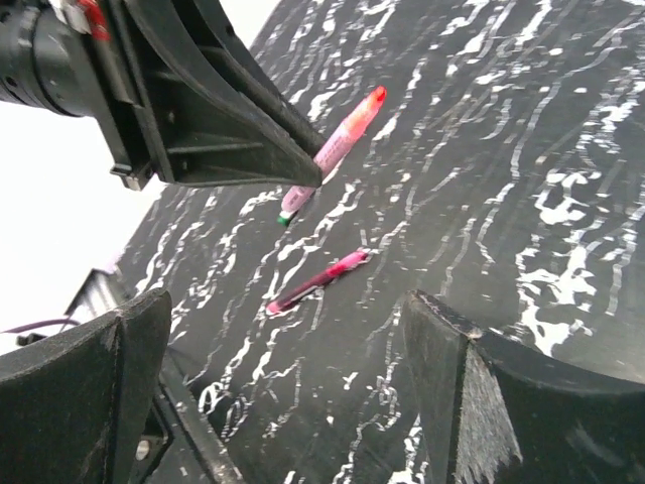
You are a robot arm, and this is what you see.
Looking at this photo, what's the depth of the surface at (124, 143) (m)? 0.203 metres
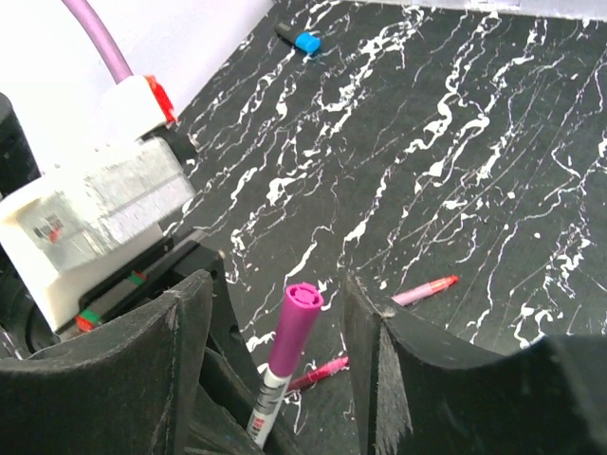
Looking at this photo, what's the depth of the surface at (137, 251) (m)? 0.171 metres
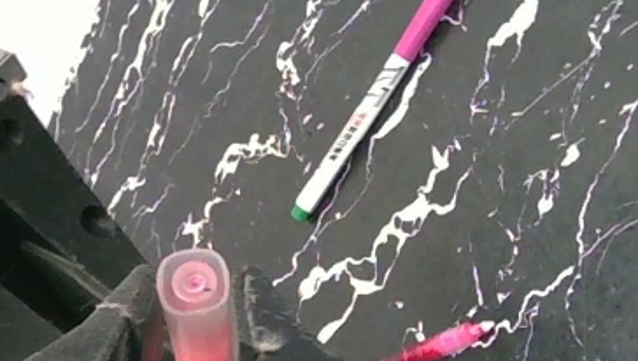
Looking at this photo, what's the depth of the surface at (181, 263) (m)? 0.130 metres
